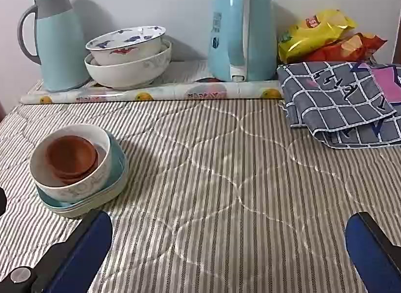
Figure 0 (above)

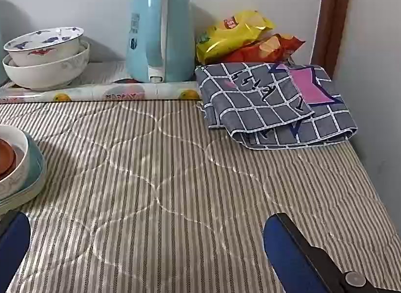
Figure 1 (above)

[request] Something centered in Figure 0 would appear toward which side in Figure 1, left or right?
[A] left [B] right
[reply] [A] left
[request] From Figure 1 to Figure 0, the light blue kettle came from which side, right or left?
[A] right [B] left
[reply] [B] left
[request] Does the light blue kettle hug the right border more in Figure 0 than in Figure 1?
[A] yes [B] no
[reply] [A] yes
